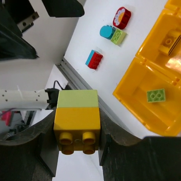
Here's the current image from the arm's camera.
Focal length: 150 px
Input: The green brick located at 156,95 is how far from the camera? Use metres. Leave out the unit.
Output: 0.387
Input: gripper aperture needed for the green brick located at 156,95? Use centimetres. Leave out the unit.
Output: 4.5
